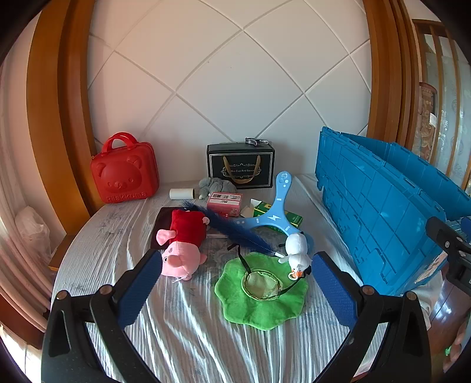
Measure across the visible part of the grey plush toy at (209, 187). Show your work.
True span ~ 12.9 cm
Edge pixels: (199, 191), (230, 181)
Apparent span = sqrt((230 - 199)**2 + (191 - 181)**2) = 33 px
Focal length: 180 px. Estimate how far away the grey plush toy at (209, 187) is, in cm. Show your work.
Distance = focal length * true span / apparent span = 180 * 12.9 / 33 = 70.4 cm
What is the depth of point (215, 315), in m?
0.325
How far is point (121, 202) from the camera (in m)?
0.696
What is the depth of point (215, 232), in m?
0.533
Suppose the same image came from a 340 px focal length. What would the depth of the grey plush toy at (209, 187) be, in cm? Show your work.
Distance = focal length * true span / apparent span = 340 * 12.9 / 33 = 132.9 cm
